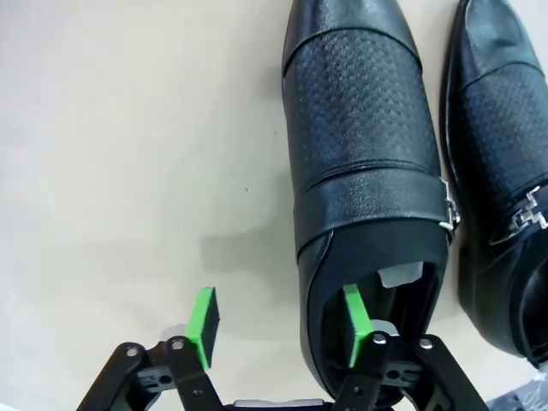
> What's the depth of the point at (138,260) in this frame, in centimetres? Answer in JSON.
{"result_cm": 21.3}
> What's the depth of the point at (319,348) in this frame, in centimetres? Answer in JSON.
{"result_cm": 12.4}
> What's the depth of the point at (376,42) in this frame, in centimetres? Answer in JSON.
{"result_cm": 13.5}
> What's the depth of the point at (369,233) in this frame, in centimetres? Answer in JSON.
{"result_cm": 11.5}
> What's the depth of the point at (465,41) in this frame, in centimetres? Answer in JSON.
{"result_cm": 15.5}
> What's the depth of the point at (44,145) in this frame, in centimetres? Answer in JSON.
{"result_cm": 18.4}
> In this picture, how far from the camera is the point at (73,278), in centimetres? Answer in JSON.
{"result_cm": 21.5}
